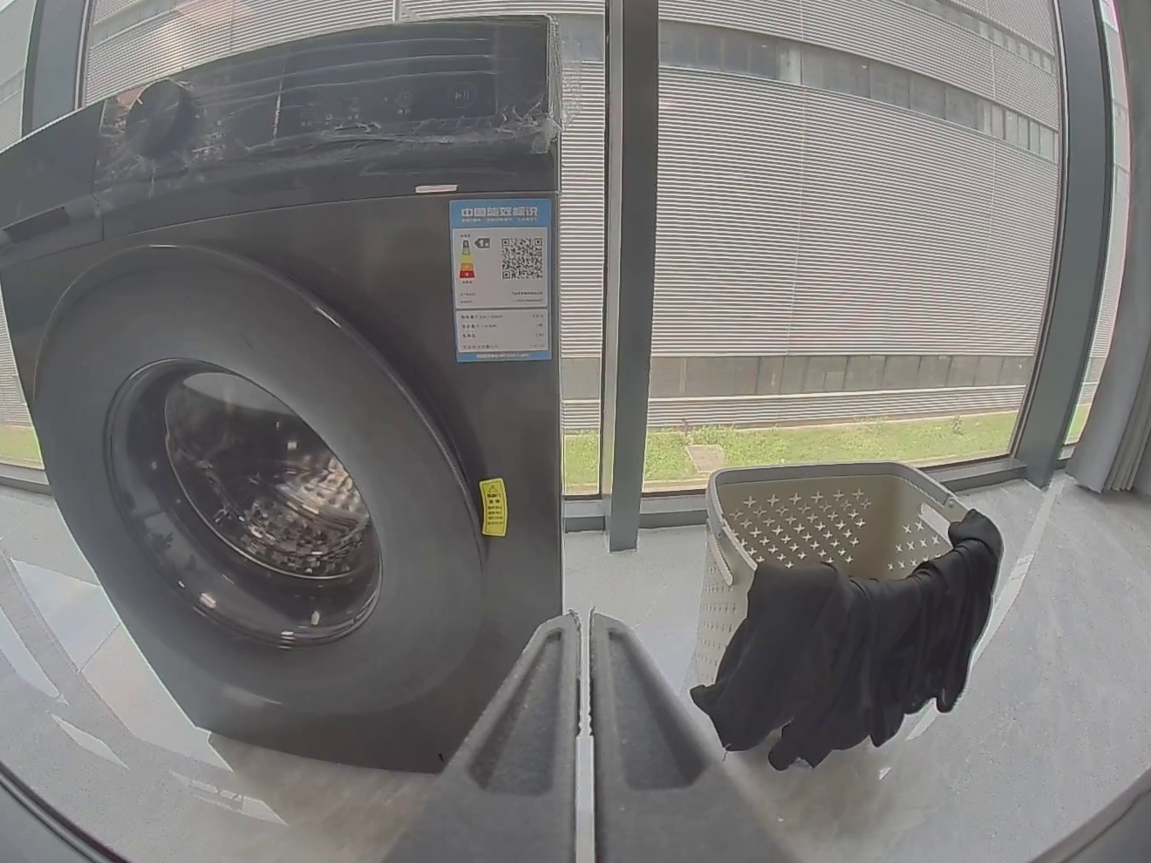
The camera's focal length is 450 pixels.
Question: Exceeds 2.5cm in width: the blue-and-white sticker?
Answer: Yes.

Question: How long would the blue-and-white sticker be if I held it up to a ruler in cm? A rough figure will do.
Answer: 11cm.

